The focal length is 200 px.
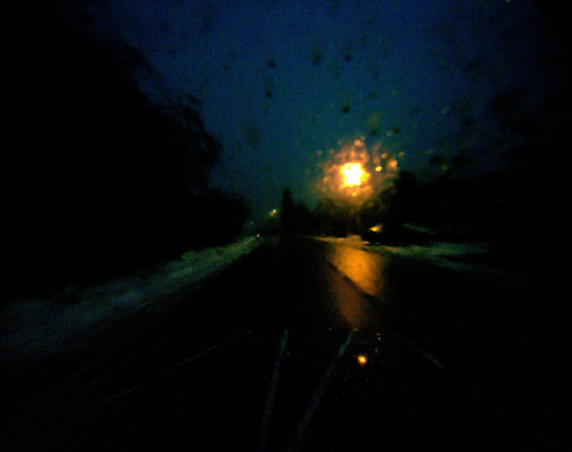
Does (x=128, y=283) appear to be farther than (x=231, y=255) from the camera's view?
No

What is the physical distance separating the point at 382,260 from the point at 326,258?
264 cm

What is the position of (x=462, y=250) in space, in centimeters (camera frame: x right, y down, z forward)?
(1038, 129, 1186)

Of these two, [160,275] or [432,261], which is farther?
[432,261]

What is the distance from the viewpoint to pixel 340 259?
9.59 m

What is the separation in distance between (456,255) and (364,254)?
407 centimetres

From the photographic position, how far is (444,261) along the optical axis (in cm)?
807

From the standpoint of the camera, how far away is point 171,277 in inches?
248

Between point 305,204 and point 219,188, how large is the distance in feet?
108

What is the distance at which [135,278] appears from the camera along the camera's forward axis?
21.2 ft

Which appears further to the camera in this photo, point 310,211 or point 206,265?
point 310,211

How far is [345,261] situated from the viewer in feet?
29.5

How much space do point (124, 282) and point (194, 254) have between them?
179 inches

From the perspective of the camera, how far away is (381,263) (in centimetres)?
877

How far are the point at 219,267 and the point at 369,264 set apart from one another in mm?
6212

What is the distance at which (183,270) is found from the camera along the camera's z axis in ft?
24.5

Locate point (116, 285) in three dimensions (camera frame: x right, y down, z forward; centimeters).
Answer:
(-493, 164, 582)

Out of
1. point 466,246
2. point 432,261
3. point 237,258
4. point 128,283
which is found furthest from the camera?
point 466,246

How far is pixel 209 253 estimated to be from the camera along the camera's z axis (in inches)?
472

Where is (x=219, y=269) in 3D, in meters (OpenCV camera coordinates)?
(-2.56, 1.57, 7.65)

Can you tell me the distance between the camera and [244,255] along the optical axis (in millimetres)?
11326

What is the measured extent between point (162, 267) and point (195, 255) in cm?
261

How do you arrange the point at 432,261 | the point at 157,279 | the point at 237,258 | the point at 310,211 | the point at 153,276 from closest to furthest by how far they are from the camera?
1. the point at 157,279
2. the point at 153,276
3. the point at 432,261
4. the point at 237,258
5. the point at 310,211
